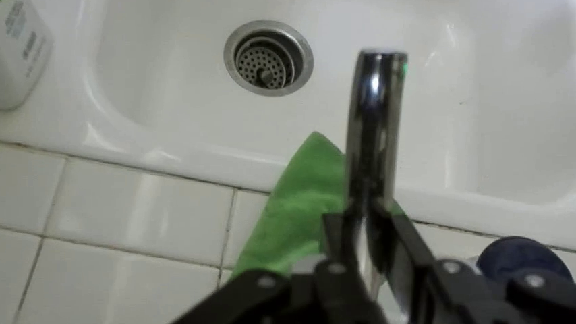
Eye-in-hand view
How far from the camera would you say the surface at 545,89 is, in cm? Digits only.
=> 49.2
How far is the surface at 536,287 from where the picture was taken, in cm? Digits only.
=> 11.7
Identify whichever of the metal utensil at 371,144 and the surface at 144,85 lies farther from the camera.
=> surface at 144,85
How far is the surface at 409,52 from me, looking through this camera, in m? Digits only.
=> 0.663
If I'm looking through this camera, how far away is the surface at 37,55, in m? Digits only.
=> 0.335
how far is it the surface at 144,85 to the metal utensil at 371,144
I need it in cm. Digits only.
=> 43.8
